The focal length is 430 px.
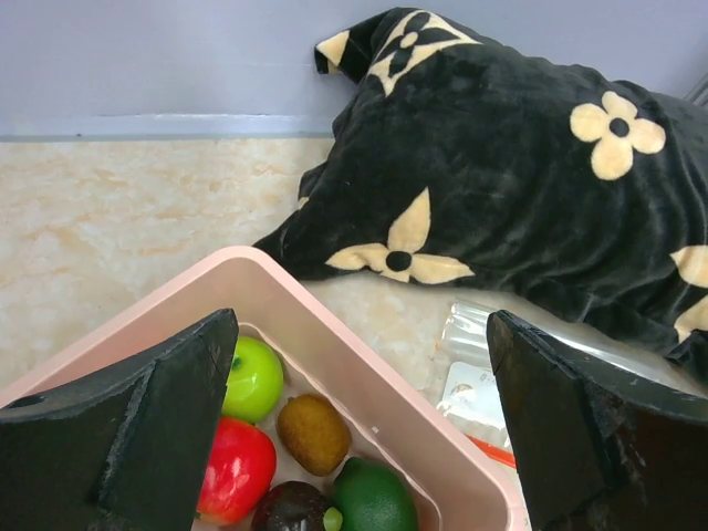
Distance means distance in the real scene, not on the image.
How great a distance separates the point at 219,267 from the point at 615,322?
1.402ft

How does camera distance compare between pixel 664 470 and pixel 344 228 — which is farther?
pixel 344 228

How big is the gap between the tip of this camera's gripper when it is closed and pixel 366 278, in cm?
37.3

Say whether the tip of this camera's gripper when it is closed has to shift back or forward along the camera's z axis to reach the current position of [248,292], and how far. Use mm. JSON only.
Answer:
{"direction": "forward", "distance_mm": 219}

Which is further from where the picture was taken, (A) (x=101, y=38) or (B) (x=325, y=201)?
(A) (x=101, y=38)

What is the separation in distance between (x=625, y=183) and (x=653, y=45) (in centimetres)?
45.9

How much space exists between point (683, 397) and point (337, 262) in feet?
1.34

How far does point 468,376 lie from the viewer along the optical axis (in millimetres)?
477

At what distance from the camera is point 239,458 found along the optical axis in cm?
32.5

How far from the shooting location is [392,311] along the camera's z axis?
0.51 meters

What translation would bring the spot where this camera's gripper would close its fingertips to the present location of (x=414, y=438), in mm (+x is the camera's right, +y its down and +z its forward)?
(40, 110, 174)

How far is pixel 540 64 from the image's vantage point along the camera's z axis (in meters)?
0.48

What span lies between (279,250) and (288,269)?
24mm

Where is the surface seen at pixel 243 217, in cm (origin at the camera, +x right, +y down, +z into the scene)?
(-14.4, -6.1, 53.9)

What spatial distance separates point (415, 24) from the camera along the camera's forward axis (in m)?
0.50

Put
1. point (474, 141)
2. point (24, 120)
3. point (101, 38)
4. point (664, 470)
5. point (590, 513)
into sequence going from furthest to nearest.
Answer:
point (24, 120), point (101, 38), point (474, 141), point (590, 513), point (664, 470)

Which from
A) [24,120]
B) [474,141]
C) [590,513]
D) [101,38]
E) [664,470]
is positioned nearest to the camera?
[664,470]

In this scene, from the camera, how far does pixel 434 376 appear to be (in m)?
0.47

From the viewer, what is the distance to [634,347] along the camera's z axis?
529 millimetres

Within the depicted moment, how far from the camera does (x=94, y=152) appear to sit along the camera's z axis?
1.816ft

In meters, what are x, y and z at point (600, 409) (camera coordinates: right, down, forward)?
(0.044, 0.026, 0.079)

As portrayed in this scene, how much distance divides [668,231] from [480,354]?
0.23 meters

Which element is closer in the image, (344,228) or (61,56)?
(344,228)

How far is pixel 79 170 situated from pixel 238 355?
1.160 feet

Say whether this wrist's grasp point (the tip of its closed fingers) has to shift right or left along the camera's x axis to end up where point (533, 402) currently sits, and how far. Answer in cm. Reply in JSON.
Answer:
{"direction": "right", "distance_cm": 4.4}

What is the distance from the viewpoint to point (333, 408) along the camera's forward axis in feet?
1.24

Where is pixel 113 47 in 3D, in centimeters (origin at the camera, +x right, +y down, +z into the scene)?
(-29.9, -26.6, 51.8)
